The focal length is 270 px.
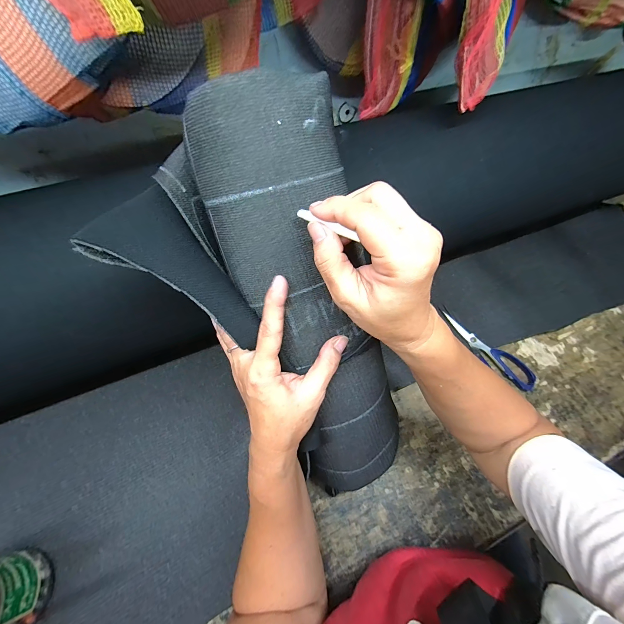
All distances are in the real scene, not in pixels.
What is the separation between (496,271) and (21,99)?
0.683 metres

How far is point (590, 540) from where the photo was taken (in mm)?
185

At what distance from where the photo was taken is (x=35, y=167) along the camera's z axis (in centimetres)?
35.8

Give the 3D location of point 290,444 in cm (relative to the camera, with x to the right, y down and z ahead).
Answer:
(-1.7, 10.4, 21.4)

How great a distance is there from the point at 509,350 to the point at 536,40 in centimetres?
55.8

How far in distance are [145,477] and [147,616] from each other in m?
0.139

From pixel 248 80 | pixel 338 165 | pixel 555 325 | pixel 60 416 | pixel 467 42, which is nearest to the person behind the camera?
pixel 248 80

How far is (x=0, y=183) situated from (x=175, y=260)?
1.274ft

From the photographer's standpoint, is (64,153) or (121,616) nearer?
(121,616)

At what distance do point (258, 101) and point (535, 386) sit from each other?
0.553 m

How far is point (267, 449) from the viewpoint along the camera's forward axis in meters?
0.216

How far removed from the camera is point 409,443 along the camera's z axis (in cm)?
40.4

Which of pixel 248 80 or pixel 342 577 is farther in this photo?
pixel 342 577

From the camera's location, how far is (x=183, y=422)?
0.400 metres

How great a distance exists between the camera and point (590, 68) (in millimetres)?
589

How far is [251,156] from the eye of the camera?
0.166 metres

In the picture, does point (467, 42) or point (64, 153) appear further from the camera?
point (64, 153)

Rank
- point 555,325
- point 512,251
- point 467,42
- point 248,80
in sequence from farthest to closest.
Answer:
point 512,251, point 555,325, point 467,42, point 248,80

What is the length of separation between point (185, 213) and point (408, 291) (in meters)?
0.180

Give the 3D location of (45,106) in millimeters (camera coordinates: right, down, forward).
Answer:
(-214, -165, 219)

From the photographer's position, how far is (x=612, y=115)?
21.17 inches

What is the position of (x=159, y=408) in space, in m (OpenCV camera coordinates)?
(-0.228, 0.143, 0.407)

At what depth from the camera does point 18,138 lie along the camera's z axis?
323 mm
